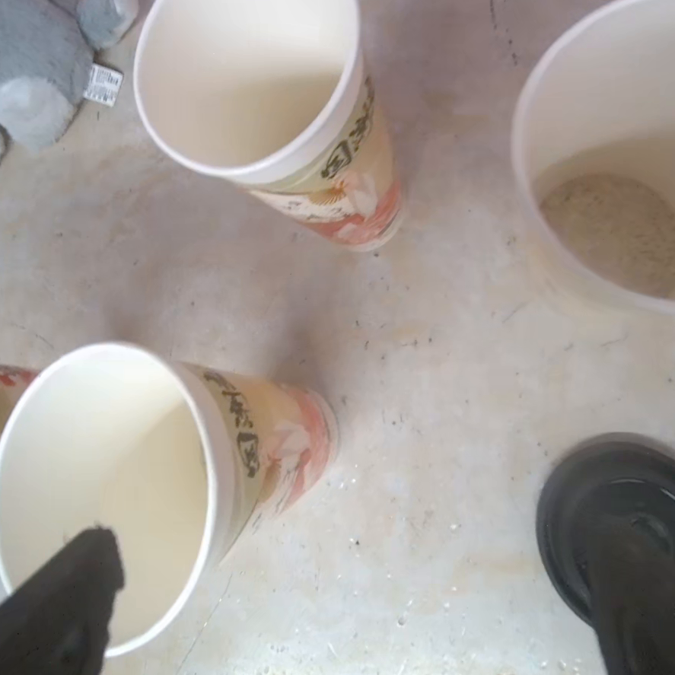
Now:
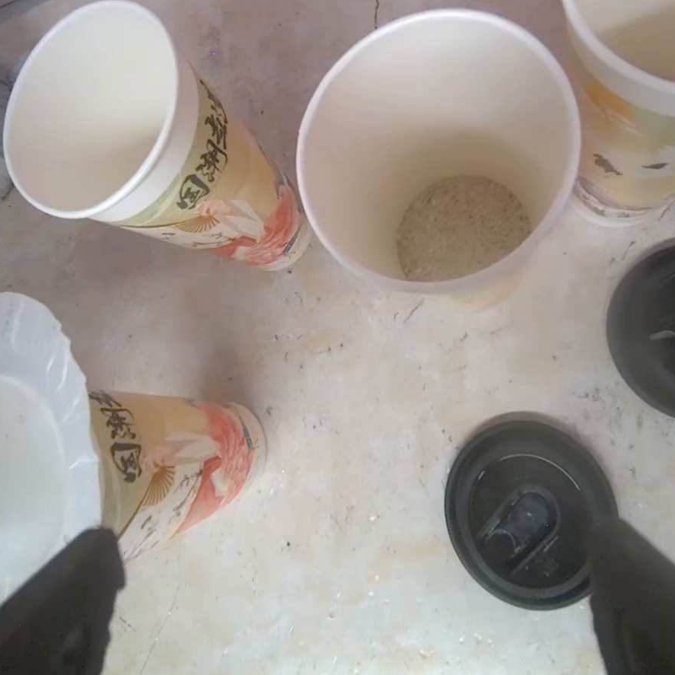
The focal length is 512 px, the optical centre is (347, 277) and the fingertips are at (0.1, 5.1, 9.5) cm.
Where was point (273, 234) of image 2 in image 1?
[379, 214]
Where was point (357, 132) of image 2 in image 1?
[557, 112]
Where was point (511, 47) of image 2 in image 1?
out of view
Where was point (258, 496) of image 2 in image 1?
[326, 489]
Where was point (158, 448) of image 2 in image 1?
[270, 439]
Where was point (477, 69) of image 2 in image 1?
out of view
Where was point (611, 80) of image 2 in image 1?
out of view
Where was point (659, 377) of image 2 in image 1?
out of view
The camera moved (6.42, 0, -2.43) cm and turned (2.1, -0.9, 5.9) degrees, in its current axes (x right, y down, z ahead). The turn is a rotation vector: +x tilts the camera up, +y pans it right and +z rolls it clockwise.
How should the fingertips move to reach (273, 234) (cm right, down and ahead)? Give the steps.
Same point in image 1: (379, 214)
Lens distortion: small
With the camera's turn undone = (379, 214) rotated by (-2.1, 0.9, -5.9) degrees = (381, 230)
Disparity in x = 381 - 273 = 108 px
Pixels from centre = 381 - 347 = 34 px
Depth = (focal length * move right - pixels from centre * move ahead) / disparity = (512 * 6.42 - 34 * (-2.43)) / 108 = (3287.04 - (-82.62)) / 108 = 3369.66 / 108 = 31.2 cm
Right of the camera: about -4.5 cm
Down from the camera: about -2.4 cm
From the fingertips = (right, down, depth) - fingertips = (-4.5, -2.4, 31.2) - (0.1, 5.1, 9.5) = (-4.6, -7.5, 21.7) cm
If I closed now, would that point be between the fingertips? no
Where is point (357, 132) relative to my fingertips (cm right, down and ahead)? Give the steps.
Same point in image 1: (557, 112)
Lens distortion: small
With the camera's turn undone = (557, 112) rotated by (-2.1, 0.9, -5.9) degrees = (547, 111)
Disparity in x = 547 - 357 = 190 px
Pixels from centre = 547 - 347 = 200 px
Depth = (focal length * move right - pixels from centre * move ahead) / disparity = (512 * 6.42 - 200 * (-2.43)) / 190 = (3287.04 - (-486)) / 190 = 3773.04 / 190 = 19.9 cm
Right of the camera: about 0.4 cm
Down from the camera: about -5.3 cm
From the fingertips = (right, down, depth) - fingertips = (0.4, -5.3, 19.9) - (0.1, 5.1, 9.5) = (0.3, -10.4, 10.4) cm
If I closed now, would that point be between the fingertips? no
